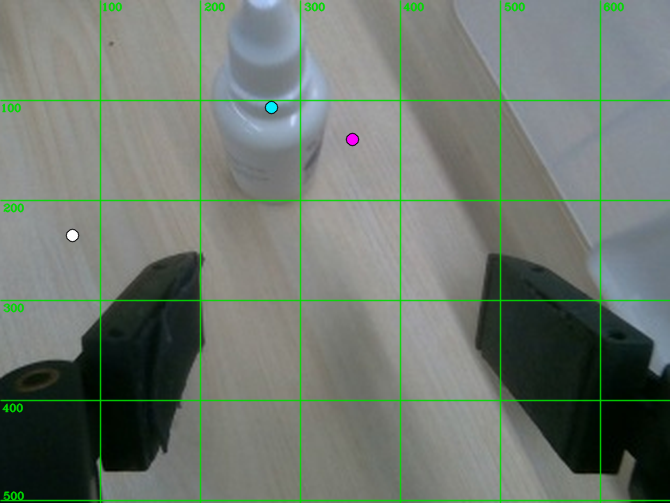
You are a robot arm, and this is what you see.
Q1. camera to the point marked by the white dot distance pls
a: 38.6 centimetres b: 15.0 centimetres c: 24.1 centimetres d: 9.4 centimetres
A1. b: 15.0 centimetres

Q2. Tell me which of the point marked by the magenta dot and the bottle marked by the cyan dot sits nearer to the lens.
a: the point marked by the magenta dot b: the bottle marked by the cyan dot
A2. b: the bottle marked by the cyan dot

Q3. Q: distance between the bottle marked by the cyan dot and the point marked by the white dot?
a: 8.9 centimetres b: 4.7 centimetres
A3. a: 8.9 centimetres

